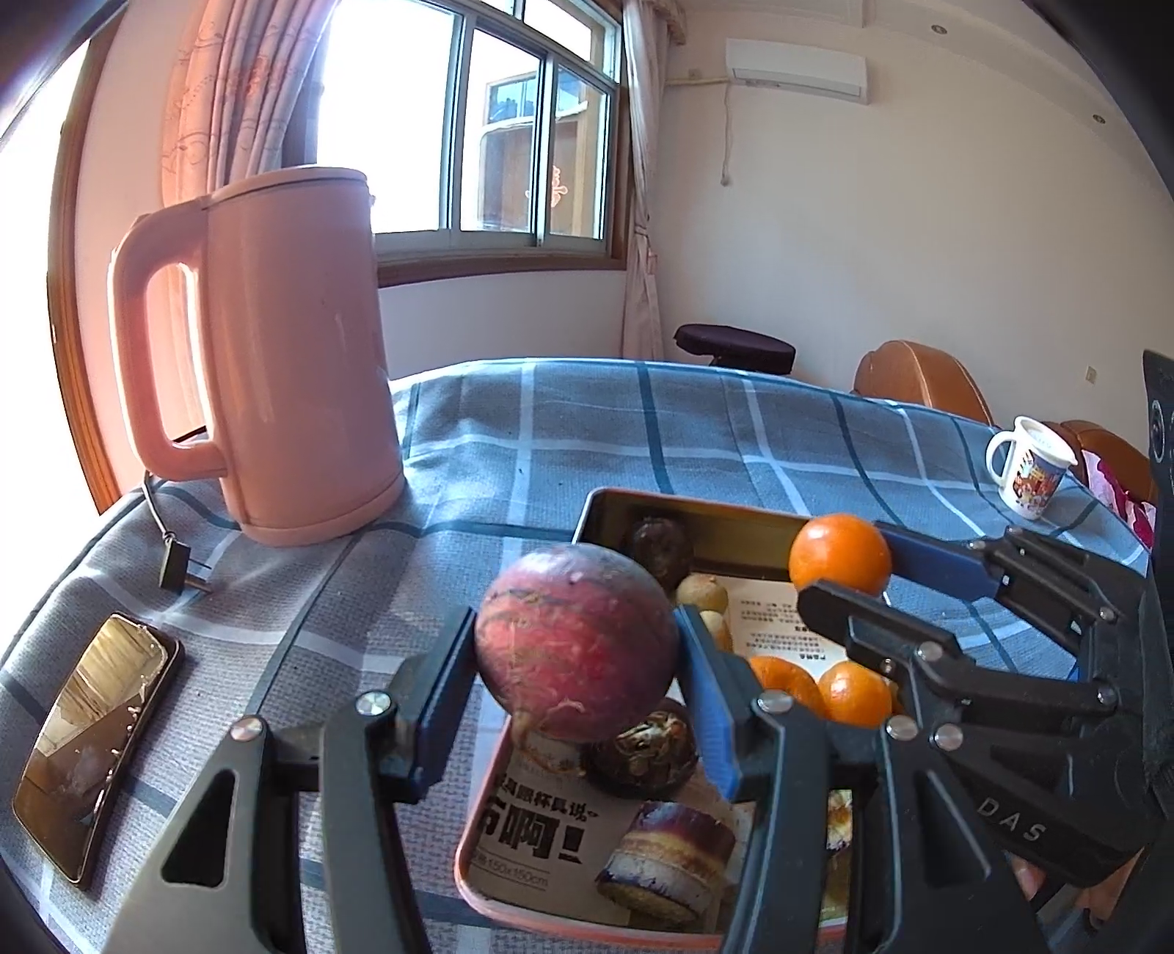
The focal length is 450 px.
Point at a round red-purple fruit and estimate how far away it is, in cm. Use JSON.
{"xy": [577, 630], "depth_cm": 9.1}
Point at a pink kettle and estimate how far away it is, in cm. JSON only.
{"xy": [287, 332], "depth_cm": 20.6}
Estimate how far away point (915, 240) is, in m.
1.552
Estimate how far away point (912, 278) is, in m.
1.665
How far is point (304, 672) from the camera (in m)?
0.163
